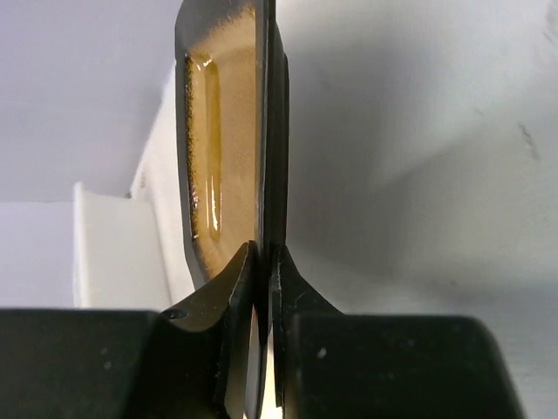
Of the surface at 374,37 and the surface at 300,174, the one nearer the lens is the surface at 374,37.
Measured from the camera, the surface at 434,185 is 0.158 metres away.
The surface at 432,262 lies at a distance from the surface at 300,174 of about 0.116 metres.
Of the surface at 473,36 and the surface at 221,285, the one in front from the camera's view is the surface at 221,285.
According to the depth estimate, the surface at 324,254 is 0.227 metres from the camera.
